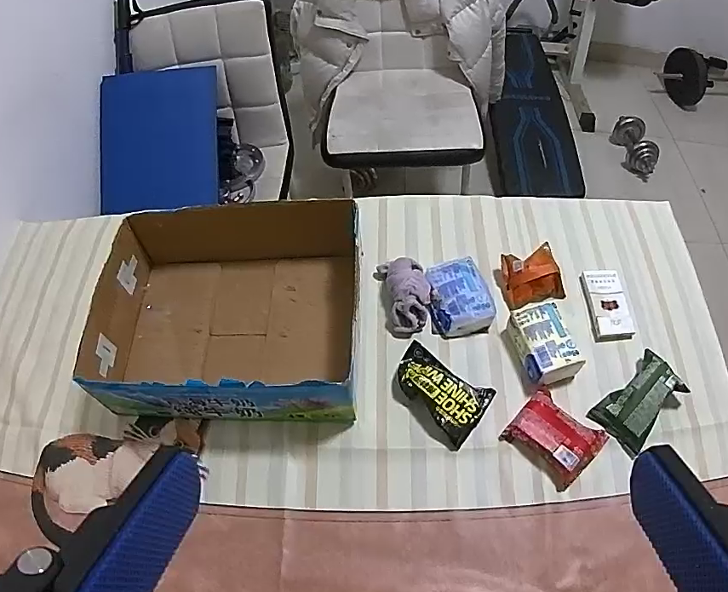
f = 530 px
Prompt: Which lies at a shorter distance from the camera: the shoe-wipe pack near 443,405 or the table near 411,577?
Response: table

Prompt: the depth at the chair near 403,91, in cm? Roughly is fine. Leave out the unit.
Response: 122

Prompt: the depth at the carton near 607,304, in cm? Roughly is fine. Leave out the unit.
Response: 57

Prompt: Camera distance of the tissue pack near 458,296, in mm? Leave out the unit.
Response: 581

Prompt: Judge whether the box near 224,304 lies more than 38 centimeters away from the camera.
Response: Yes.

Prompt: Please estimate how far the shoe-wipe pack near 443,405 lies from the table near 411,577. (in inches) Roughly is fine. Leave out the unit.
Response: 7

